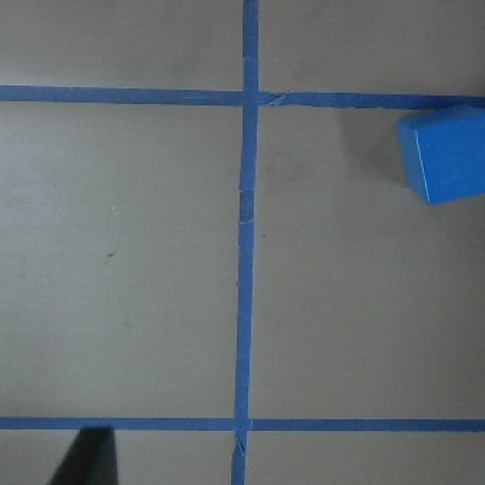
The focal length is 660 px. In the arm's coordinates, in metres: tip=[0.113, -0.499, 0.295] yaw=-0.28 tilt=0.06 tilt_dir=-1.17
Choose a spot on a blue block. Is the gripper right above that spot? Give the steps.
Blue block: at (450, 147)
Where the gripper would land: (266, 216)
Offset right in the image ~ 0.109 m
Offset up in the image ~ 0.048 m
Image right, in the arm's axes = (cos(yaw), sin(yaw)) = (cos(-0.28), sin(-0.28)) = (0.961, -0.276)
Image up, in the arm's axes = (-sin(yaw), cos(yaw)) = (0.276, 0.961)
Move = offset right * image right + offset up * image up = 0.109 * (0.961, -0.276) + 0.048 * (0.276, 0.961) = (0.118, 0.016) m
Goal = tip + move = (0.113, -0.499) + (0.118, 0.016) = (0.231, -0.483) m
Distance to move = sqrt(0.118**2 + 0.016**2) = 0.119 m
Lined up (within 0.02 m)? 0.119 >= 0.02, so no
